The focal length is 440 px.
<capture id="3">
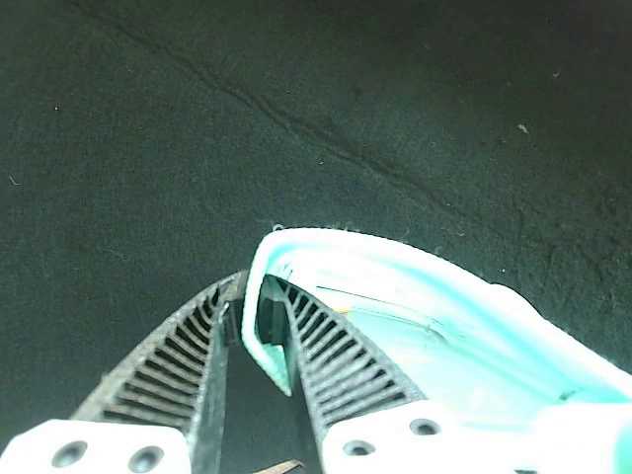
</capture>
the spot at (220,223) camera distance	9 inches
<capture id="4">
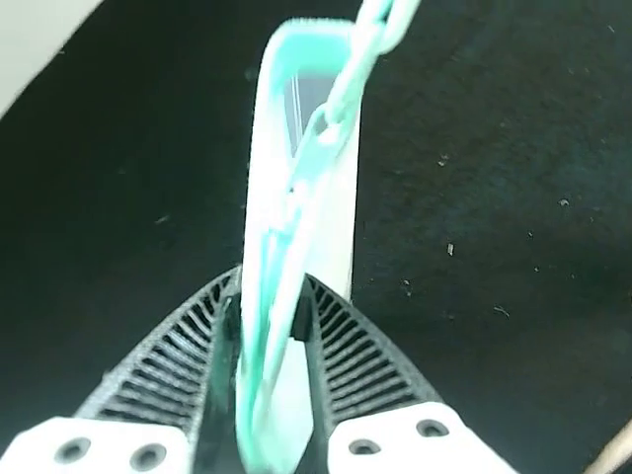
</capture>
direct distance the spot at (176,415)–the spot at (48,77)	15 inches
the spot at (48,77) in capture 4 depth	14 inches
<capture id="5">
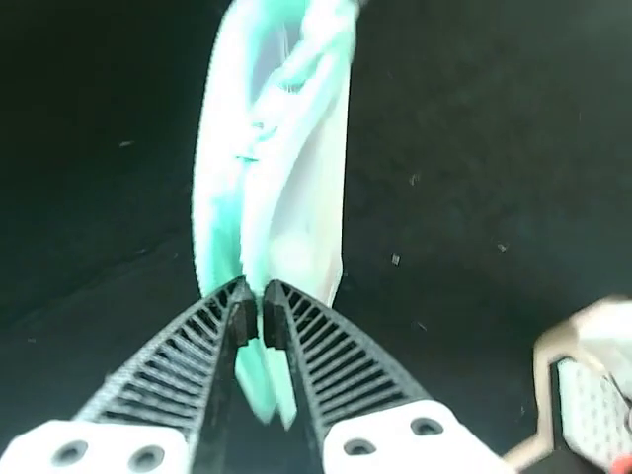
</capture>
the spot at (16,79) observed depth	14 inches
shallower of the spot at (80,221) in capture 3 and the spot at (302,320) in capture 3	The spot at (302,320) in capture 3
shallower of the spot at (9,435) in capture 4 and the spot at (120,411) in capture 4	The spot at (120,411) in capture 4
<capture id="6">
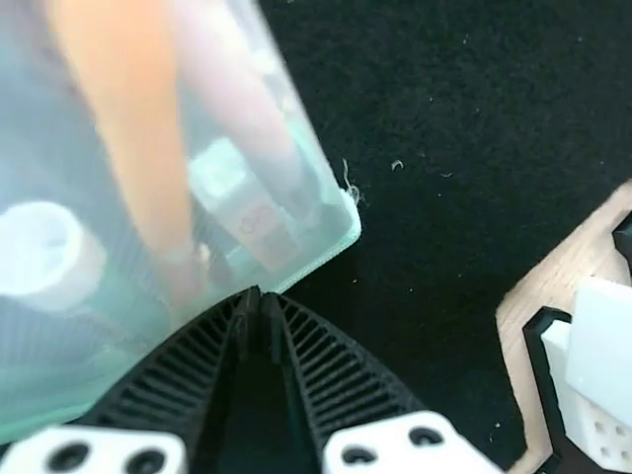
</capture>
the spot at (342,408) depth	3 inches
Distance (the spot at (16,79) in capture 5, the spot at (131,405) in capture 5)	15 inches
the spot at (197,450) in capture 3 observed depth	3 inches
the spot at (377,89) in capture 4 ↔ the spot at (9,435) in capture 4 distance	19 inches
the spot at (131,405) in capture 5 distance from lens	3 inches
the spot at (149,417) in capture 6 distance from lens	3 inches
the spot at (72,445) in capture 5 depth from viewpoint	3 inches
